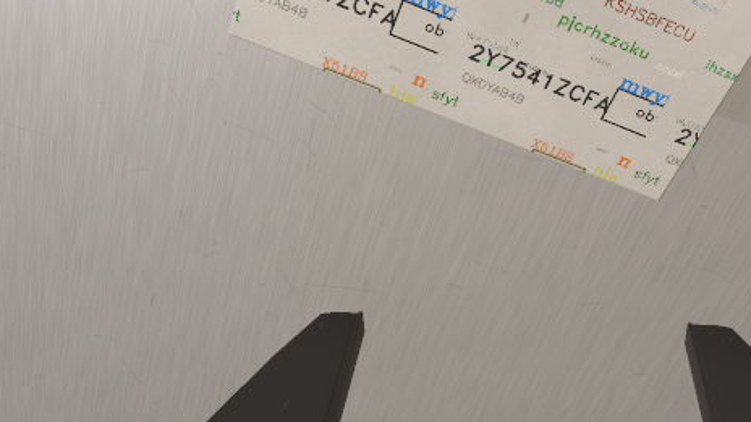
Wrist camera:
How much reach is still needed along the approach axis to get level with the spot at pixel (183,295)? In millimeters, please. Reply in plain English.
152 mm ahead.

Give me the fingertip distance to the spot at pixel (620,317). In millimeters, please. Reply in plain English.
Approximately 206 mm.

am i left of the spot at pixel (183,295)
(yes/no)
No.

